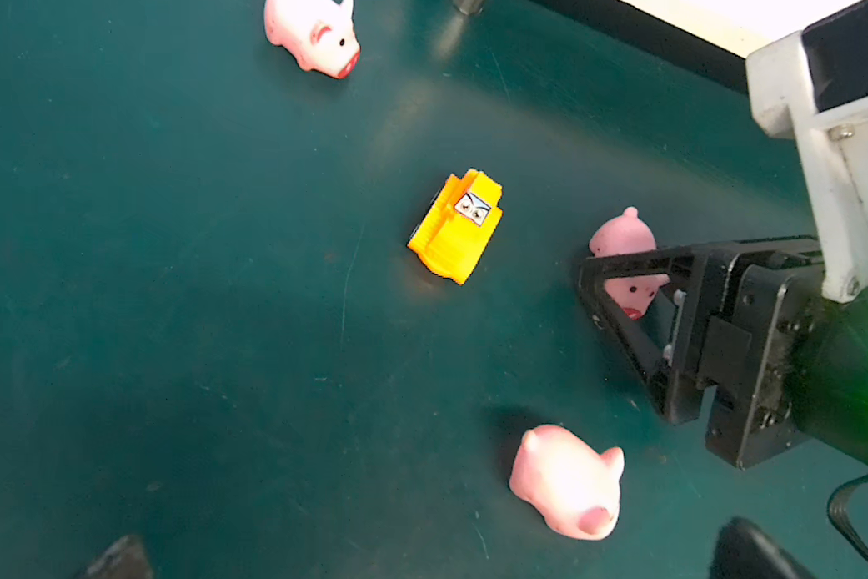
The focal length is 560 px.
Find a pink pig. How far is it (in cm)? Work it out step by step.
Location: (308, 21)
Endpoints: (265, 14), (355, 37)
Apparent size = √((355 - 265)² + (37 - 14)²) = 93 px
Physical size ≈ 4.1 cm
Depth = focal length · physical size / apparent size = 560 · 4.1 / 93 = 24.7 cm
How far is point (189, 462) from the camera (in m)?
0.180
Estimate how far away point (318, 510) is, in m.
0.189
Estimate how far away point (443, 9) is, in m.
0.319
